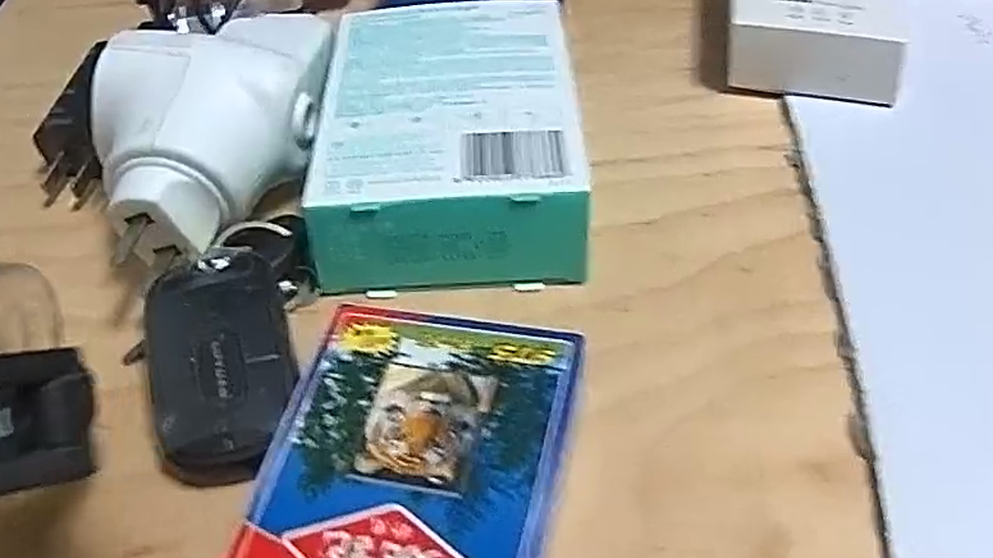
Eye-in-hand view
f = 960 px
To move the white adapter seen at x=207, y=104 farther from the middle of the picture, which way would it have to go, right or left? left
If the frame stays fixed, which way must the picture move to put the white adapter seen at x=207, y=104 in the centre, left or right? right
